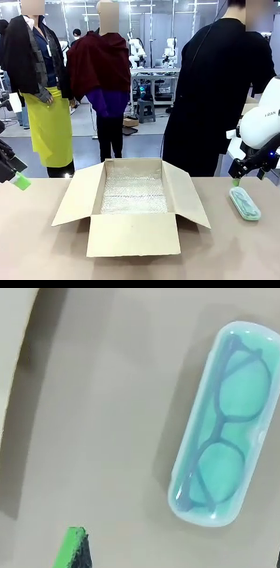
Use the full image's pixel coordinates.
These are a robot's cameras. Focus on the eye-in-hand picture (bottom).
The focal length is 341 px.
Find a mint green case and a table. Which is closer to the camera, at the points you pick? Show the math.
Mint green case: at (230, 423), depth ≈ 26.6 cm
Table: at (97, 501), depth ≈ 30.0 cm
Compare the depths: 26.6 < 30.0
Answer: mint green case
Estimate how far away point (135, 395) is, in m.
0.281
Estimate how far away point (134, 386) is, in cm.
28.0
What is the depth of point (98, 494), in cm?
29.9
